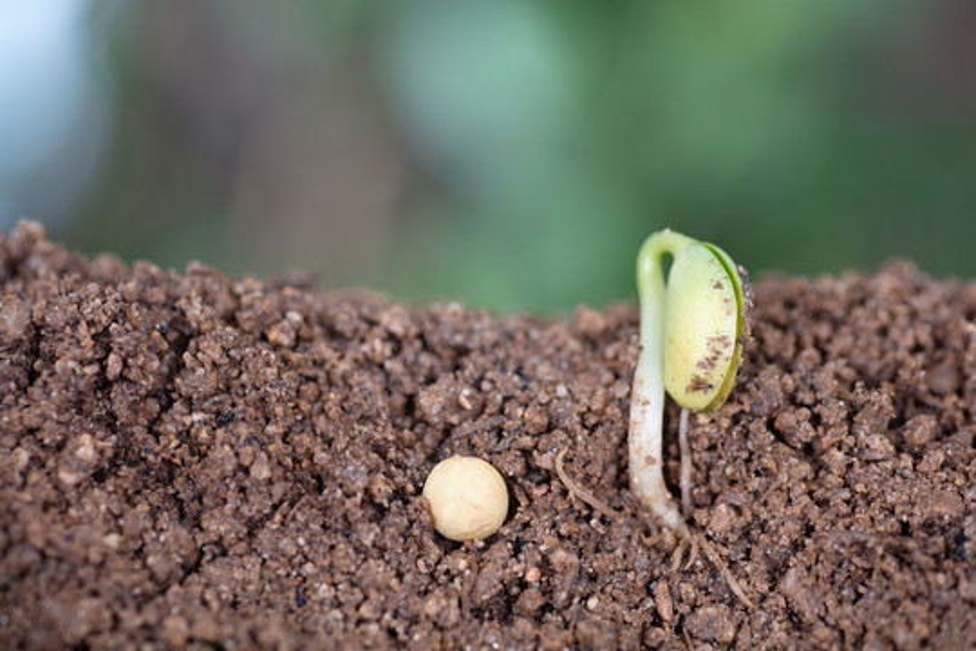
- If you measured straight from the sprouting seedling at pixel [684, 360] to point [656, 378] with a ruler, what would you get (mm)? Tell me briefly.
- The sprouting seedling at pixel [684, 360] and point [656, 378] are 7 mm apart.
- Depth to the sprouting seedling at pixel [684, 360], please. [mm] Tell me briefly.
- The estimated depth of the sprouting seedling at pixel [684, 360] from the camera is 120 mm.
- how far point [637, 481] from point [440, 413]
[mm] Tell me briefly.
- distance from point [637, 481] to point [440, 413] is roughly 19 mm
